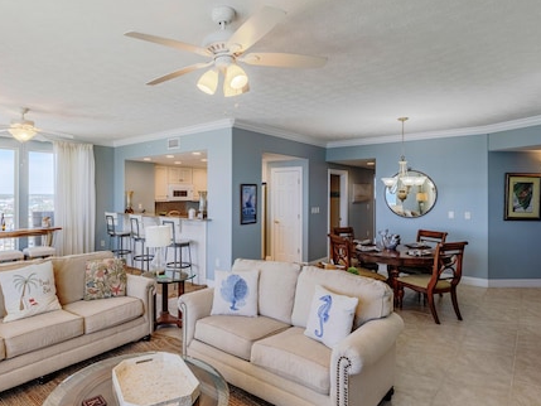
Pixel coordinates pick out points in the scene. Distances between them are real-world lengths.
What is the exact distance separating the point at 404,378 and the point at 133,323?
95.3 inches

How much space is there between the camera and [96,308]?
2.96 metres

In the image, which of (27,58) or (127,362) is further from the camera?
(27,58)

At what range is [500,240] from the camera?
20.3ft

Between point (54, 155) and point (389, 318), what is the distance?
6.64m

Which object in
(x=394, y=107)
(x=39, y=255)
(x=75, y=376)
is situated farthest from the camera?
(x=39, y=255)

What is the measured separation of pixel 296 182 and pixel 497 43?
484 cm

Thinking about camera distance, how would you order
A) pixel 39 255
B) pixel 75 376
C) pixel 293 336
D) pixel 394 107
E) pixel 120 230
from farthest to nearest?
pixel 120 230
pixel 39 255
pixel 394 107
pixel 293 336
pixel 75 376

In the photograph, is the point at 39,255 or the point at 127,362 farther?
the point at 39,255

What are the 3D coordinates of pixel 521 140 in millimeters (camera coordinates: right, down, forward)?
(3668, -934, 5746)

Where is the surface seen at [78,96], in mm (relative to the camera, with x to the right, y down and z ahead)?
(-2243, -1244, 3786)

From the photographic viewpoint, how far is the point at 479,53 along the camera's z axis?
3.02 metres

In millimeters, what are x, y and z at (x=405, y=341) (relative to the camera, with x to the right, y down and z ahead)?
(1348, 1417, 3810)

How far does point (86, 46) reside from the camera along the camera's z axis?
8.16 ft

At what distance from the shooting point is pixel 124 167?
7305mm

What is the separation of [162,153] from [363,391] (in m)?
5.35

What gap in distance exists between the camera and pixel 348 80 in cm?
353

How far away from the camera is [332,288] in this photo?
2746 millimetres

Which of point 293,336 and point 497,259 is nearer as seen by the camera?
point 293,336

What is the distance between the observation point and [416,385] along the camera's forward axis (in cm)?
295

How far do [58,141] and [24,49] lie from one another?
4529 mm

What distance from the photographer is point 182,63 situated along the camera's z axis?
288 centimetres

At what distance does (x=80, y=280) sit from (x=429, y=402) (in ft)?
10.3
